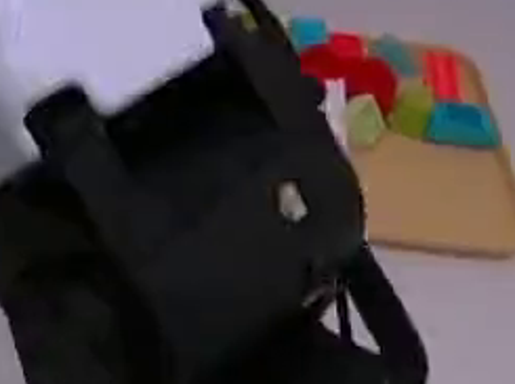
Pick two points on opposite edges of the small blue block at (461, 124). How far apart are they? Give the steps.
Real size: about 5.8 cm
Edge pixels: (430, 120), (497, 129)
Size in the image = sqrt((497 - 430)^2 + (129 - 120)^2) = 68 px
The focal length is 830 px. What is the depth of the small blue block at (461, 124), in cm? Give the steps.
Distance = focal length * real size / size in the image = 830 * 5.8 / 68 = 70.8 cm
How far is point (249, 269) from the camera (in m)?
0.17
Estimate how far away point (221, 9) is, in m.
0.18
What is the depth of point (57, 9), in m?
0.16
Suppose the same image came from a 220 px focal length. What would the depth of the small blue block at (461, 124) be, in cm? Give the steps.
Distance = focal length * real size / size in the image = 220 * 5.8 / 68 = 18.8 cm
